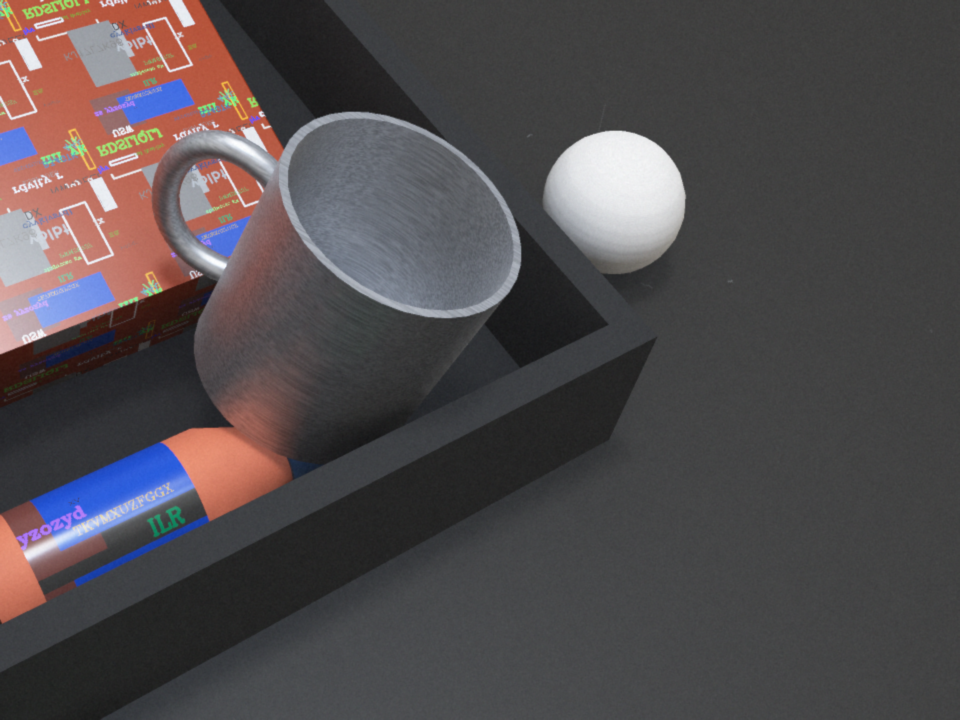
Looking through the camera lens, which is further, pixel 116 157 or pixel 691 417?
pixel 691 417

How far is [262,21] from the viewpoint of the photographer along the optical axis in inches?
24.24

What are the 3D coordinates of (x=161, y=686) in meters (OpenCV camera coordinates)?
(-0.114, 0.117, 0.429)

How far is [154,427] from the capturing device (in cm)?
48.8

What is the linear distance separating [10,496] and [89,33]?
0.615 ft

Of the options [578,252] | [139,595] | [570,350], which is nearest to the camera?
[139,595]

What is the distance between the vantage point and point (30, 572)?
397 mm

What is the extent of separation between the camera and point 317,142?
41.9cm

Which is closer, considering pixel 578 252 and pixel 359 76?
pixel 578 252

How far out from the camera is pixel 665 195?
0.539 m

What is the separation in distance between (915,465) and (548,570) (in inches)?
7.30

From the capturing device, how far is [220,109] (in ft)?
1.619

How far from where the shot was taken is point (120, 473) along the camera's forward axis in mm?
423

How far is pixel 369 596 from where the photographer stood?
0.463 metres

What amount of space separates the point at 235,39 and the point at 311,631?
1.095ft

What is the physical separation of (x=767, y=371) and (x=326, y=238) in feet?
0.728

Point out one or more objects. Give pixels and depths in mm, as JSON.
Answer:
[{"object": "mug", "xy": [312, 322], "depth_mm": 390}]

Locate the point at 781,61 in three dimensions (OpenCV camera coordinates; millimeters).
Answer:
(178, -176, 707)
